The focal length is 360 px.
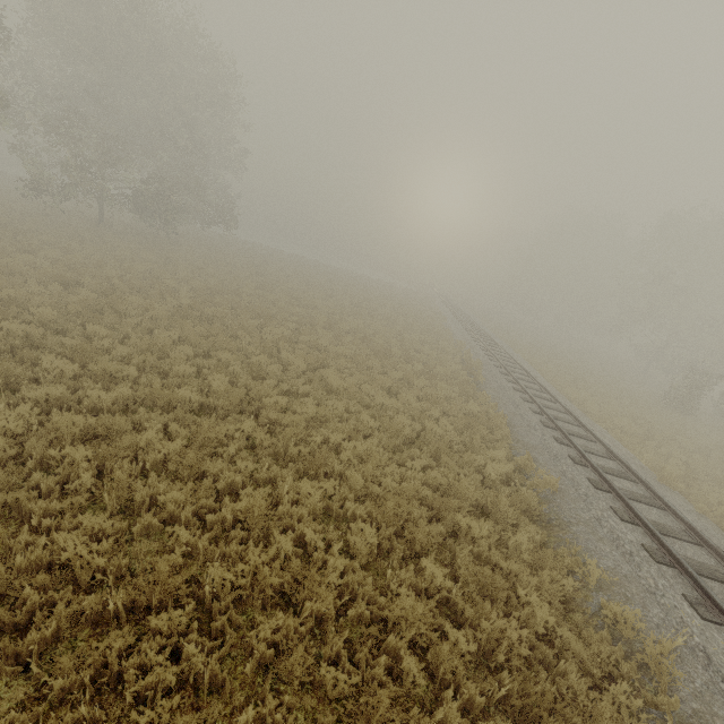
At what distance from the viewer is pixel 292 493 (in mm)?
6703

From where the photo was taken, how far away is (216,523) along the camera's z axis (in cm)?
595

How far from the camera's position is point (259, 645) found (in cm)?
429

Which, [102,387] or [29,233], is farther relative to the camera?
[29,233]

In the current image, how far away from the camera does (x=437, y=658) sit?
4762 mm

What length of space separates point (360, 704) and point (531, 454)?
8.81 m

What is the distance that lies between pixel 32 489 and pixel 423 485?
7.23 meters

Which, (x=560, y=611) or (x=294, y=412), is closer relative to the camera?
(x=560, y=611)

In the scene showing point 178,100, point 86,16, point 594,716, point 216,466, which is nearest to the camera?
point 594,716

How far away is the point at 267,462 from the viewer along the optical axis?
768 centimetres

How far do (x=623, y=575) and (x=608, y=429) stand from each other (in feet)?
38.8

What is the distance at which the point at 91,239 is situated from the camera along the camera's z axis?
896 inches

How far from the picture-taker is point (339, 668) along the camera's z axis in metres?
4.23

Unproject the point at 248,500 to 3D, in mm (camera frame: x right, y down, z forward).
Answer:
(-1910, 2328, 6082)

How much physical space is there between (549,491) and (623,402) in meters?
17.9

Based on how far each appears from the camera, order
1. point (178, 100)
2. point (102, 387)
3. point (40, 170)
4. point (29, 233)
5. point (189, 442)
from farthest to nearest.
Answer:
point (178, 100) → point (40, 170) → point (29, 233) → point (102, 387) → point (189, 442)

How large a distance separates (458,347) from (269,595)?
19.9 meters

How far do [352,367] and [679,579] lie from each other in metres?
10.5

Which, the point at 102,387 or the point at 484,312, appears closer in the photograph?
the point at 102,387

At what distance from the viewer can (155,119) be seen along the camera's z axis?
25.7 m

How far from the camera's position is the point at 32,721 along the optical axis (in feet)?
11.1
